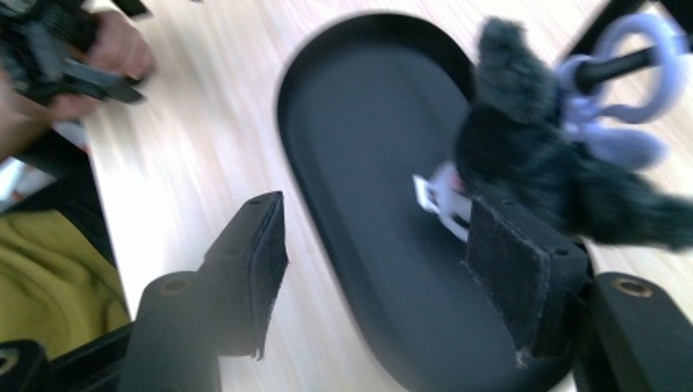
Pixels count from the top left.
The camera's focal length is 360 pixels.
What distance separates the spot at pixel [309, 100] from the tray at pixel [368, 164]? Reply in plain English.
In the real scene, the spot at pixel [309, 100] and the tray at pixel [368, 164] are separated by 0.076 m, point to point.
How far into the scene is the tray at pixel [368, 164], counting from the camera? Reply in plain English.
The range from the camera to the tray at pixel [368, 164] is 0.282 m.
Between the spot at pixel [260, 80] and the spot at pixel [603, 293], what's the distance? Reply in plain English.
The direct distance between the spot at pixel [260, 80] and the spot at pixel [603, 293] works out to 0.301 m.
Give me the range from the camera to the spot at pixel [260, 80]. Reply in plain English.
The camera sees the spot at pixel [260, 80] at a depth of 0.311 m.
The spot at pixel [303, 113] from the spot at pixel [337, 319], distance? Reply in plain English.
The distance separating the spot at pixel [303, 113] and the spot at pixel [337, 319] is roughly 0.167 m.
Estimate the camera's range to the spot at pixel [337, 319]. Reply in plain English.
The spot at pixel [337, 319] sits 0.259 m from the camera.
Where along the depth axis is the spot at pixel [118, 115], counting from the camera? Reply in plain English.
In this image, the depth of the spot at pixel [118, 115] is roughly 0.319 m.
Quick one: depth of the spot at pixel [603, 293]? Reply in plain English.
The spot at pixel [603, 293] sits 0.061 m from the camera.
